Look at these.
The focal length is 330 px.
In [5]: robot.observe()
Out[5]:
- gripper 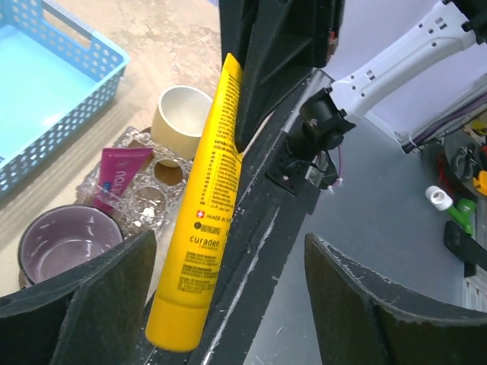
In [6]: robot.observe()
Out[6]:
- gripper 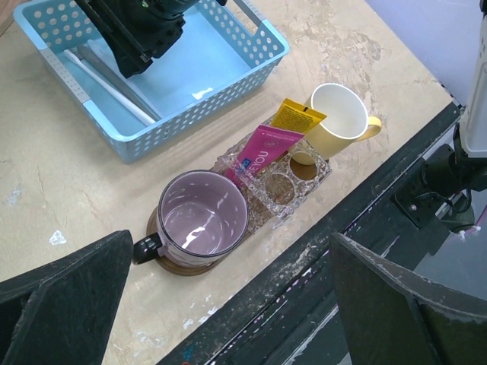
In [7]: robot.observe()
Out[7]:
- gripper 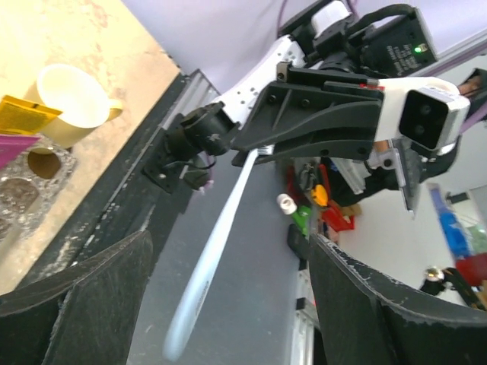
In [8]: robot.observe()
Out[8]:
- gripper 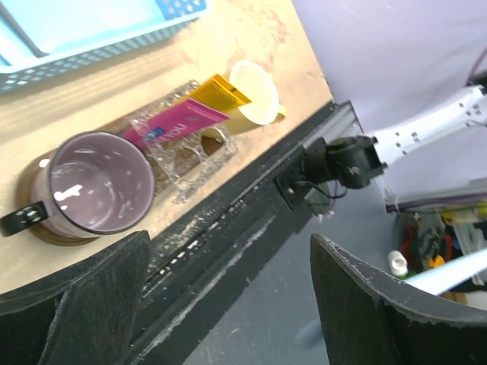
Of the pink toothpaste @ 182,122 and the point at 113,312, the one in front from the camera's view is the point at 113,312.
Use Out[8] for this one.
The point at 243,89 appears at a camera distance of 41.1 cm.
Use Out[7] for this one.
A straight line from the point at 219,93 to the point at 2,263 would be 65.1 cm long.
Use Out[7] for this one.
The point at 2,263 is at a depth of 37.1 cm.
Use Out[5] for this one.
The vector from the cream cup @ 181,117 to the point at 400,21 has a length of 53.4 cm.
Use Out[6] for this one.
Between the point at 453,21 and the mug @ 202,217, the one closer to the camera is the mug @ 202,217.
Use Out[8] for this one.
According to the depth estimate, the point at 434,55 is 68.1 cm from the camera.
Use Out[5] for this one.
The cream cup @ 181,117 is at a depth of 43.6 cm.
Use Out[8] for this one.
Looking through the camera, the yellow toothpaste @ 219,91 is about 30.9 cm away.
